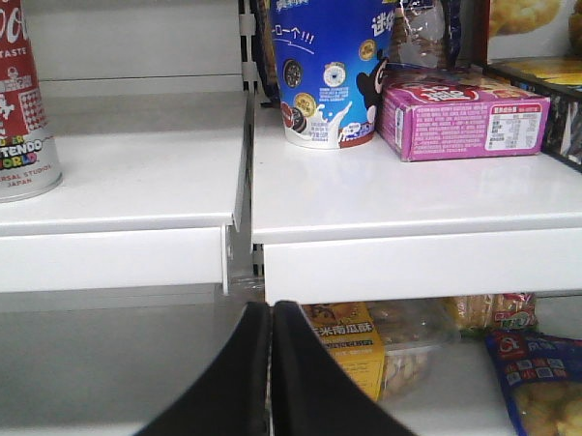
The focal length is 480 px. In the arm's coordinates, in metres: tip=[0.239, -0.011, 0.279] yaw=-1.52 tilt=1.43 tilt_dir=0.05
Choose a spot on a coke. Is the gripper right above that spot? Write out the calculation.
Coke: pixel (7, 107)
Spot straight below the gripper: (275, 403)
Offset right in the picture ≈ -0.138 m
Offset up in the picture ≈ 0.160 m
Picture right, in the arm's axes = (cos(yaw), sin(yaw)) = (cos(-1.52), sin(-1.52)) = (0.051, -0.999)
Picture up, in the arm's axes = (-sin(yaw), cos(yaw)) = (0.999, 0.051)
Move = offset right × picture right + offset up × picture up = -0.138 × (0.051, -0.999) + 0.160 × (0.999, 0.051) = (0.153, 0.146) m
Goal = tip + move = (0.239, -0.011) + (0.153, 0.146) = (0.392, 0.135) m
Distance to move = √(0.153² + 0.146²) = 0.211 m
Lined up (within 0.02 m)? 0.211 ≥ 0.02, so no
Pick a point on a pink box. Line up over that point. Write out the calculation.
Pink box: pixel (466, 116)
Spot straight below the gripper: (275, 403)
Offset right in the picture ≈ 0.119 m
Offset up in the picture ≈ 0.191 m
Picture right, in the arm's axes = (cos(yaw), sin(yaw)) = (cos(-1.52), sin(-1.52)) = (0.051, -0.999)
Picture up, in the arm's axes = (-sin(yaw), cos(yaw)) = (0.999, 0.051)
Move = offset right × picture right + offset up × picture up = 0.119 × (0.051, -0.999) + 0.191 × (0.999, 0.051) = (0.197, -0.109) m
Goal = tip + move = (0.239, -0.011) + (0.197, -0.109) = (0.436, -0.120) m
Distance to move = √(0.197² + (-0.109)²) = 0.225 m
Lined up to begin with (within 0.02 m)? 0.225 ≥ 0.02, so no
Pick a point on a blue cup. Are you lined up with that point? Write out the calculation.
Blue cup: pixel (326, 68)
Spot straight below the gripper: (275, 403)
Offset right in the picture ≈ 0.038 m
Offset up in the picture ≈ 0.227 m
Picture right, in the arm's axes = (cos(yaw), sin(yaw)) = (cos(-1.52), sin(-1.52)) = (0.051, -0.999)
Picture up, in the arm's axes = (-sin(yaw), cos(yaw)) = (0.999, 0.051)
Move = offset right × picture right + offset up × picture up = 0.038 × (0.051, -0.999) + 0.227 × (0.999, 0.051) = (0.229, -0.026) m
Goal = tip + move = (0.239, -0.011) + (0.229, -0.026) = (0.468, -0.037) m
Distance to move = √(0.229² + (-0.026)²) = 0.230 m
Lined up (within 0.02 m)? 0.230 ≥ 0.02, so no
